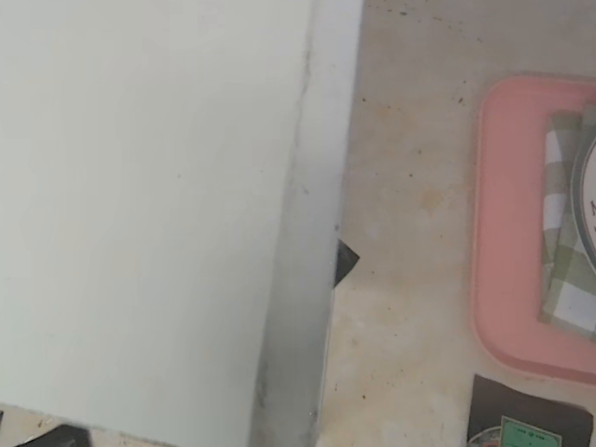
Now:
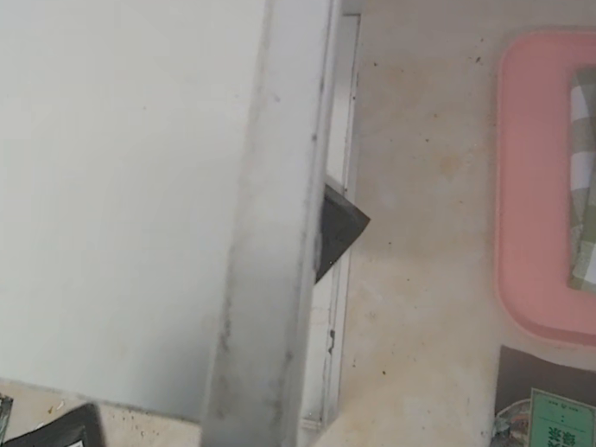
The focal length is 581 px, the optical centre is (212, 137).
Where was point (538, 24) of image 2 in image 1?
[518, 69]
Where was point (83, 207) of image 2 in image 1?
[124, 264]
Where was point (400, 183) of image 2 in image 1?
[384, 215]
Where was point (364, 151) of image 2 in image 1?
[351, 183]
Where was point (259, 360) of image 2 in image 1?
[290, 417]
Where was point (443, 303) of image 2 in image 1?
[421, 332]
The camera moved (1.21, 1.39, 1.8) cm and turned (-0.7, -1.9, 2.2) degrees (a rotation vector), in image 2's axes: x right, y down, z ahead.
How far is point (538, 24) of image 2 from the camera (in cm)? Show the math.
Match in image 1: (518, 69)
Lens distortion: small, but non-square pixels can throw off triangulation
Estimated depth: about 46.2 cm
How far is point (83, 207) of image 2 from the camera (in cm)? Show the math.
Match in image 1: (124, 264)
Lens distortion: small, but non-square pixels can throw off triangulation
Estimated depth: about 12.5 cm
